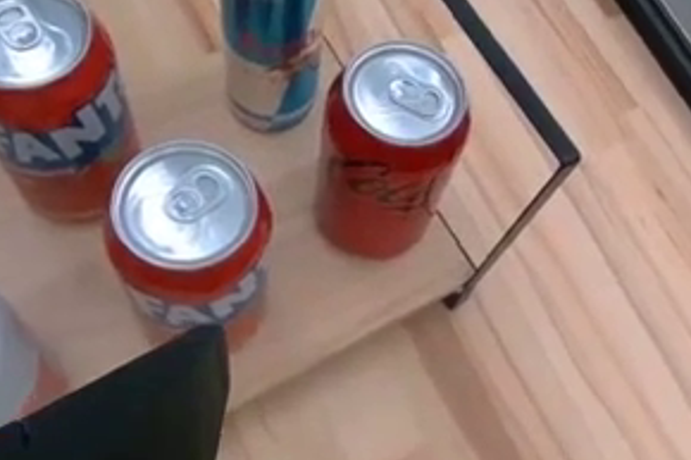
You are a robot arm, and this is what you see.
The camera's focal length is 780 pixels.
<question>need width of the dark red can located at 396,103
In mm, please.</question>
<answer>approximately 62 millimeters</answer>
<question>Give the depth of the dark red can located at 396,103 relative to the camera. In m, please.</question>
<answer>approximately 0.333 meters</answer>
